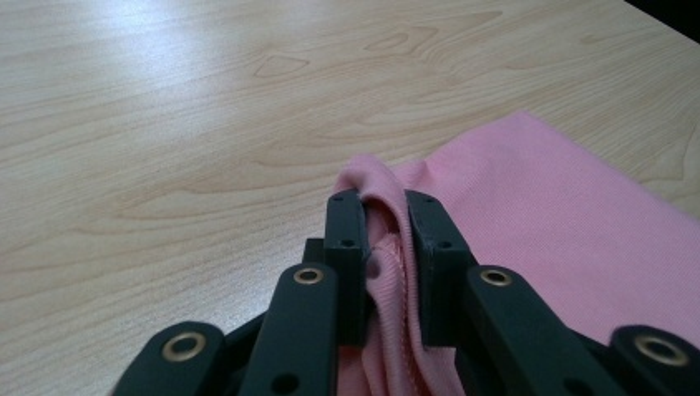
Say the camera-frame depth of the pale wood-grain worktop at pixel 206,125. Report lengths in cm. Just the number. 15.3
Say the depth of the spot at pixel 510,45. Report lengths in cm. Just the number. 24.2
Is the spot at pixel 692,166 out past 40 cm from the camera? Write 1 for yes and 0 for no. 0
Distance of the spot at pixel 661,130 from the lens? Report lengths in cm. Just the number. 21.6
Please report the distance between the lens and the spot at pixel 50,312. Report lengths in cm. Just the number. 10.2
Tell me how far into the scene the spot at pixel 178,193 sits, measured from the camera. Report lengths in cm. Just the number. 13.2
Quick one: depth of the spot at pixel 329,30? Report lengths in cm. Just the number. 21.2
